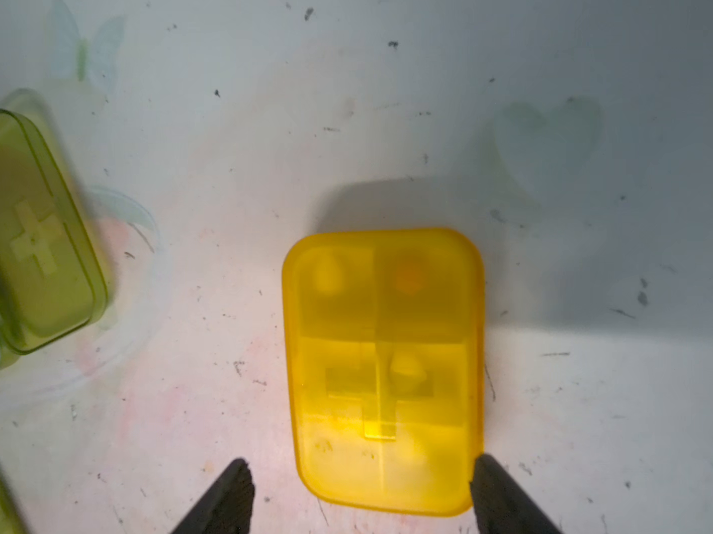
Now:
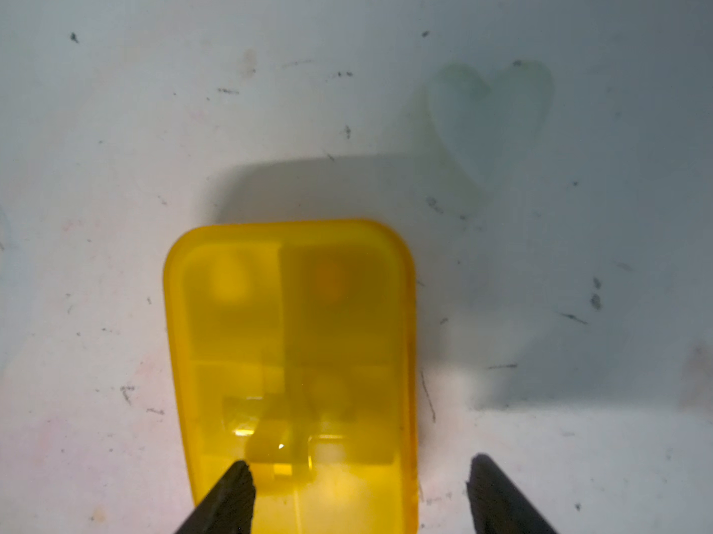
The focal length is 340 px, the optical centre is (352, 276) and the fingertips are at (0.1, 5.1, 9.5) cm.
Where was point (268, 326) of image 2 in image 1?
[363, 313]
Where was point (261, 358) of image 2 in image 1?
[357, 338]
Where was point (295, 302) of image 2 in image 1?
[385, 292]
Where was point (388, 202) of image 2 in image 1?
[459, 213]
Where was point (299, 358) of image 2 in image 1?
[388, 339]
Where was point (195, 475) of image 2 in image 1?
[298, 432]
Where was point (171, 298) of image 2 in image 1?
[287, 289]
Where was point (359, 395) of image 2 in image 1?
[434, 367]
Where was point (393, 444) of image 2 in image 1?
[463, 410]
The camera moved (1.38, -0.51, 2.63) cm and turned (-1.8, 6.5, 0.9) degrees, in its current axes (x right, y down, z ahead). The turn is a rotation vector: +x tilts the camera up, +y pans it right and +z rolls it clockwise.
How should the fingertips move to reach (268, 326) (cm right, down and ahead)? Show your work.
Same point in image 1: (363, 313)
Lens distortion: small
With the camera's turn undone = (363, 313) rotated by (1.8, -6.5, -0.9) degrees = (325, 302)
Disparity in x = 325 − 268 = 57 px
Pixels from centre = 325 − 352 = -27 px
Depth = (focal length × move right − pixels from centre × move ahead) / disparity = (340 × 1.38 − (-27) × 2.63) / 57 = (469.2 − (-71.01)) / 57 = 540.21 / 57 = 9.5 cm
Right of the camera = (x − centre x) × depth / focal length = (268 − 352) × 9.5 / 340 = -2.3 cm
Down from the camera = (y − centre y) × depth / focal length = (326 − 276) × 9.5 / 340 = 1.4 cm
Offset = (right, down, depth) − fingertips = (-2.3, 1.4, 9.5) − (0.1, 5.1, 9.5) = (-2.4, -3.7, 0.0) cm
Would the fingertips close on that exact spot? no
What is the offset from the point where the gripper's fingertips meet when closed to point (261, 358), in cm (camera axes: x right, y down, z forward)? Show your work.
Same point in image 1: (357, 338)
Lens distortion: small
With the camera's turn undone = (357, 338) rotated by (1.8, -6.5, -0.9) degrees = (319, 327)
Disparity in x = 319 − 261 = 58 px
Pixels from centre = 319 − 352 = -33 px
Depth = (focal length × move right − pixels from centre × move ahead) / disparity = (340 × 1.38 − (-33) × 2.63) / 58 = (469.2 − (-86.79)) / 58 = 555.99 / 58 = 9.6 cm
Right of the camera = (x − centre x) × depth / focal length = (261 − 352) × 9.6 / 340 = -2.6 cm
Down from the camera = (y − centre y) × depth / focal length = (358 − 276) × 9.6 / 340 = 2.3 cm
Offset = (right, down, depth) − fingertips = (-2.6, 2.3, 9.6) − (0.1, 5.1, 9.5) = (-2.7, -2.8, 0.1) cm
Would the fingertips close on that exact spot? no
